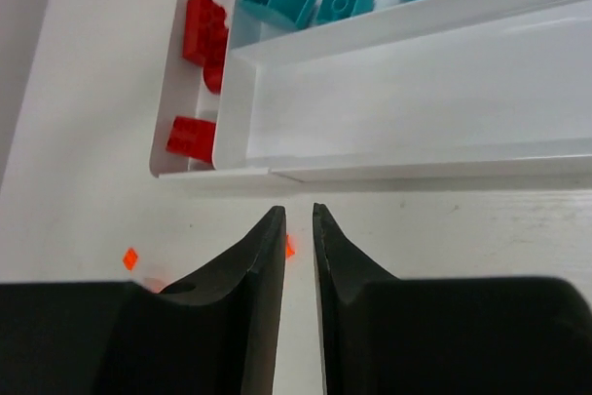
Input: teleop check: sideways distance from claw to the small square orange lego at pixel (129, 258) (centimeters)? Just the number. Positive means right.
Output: -17.7
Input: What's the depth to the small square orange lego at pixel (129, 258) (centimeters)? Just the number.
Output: 38.2
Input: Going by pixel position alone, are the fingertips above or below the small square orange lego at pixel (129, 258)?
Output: Above.
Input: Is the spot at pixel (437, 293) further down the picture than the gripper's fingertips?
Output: Yes.
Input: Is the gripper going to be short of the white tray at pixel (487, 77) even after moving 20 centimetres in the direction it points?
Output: No.
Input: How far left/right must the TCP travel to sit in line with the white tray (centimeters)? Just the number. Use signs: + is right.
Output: +11.1
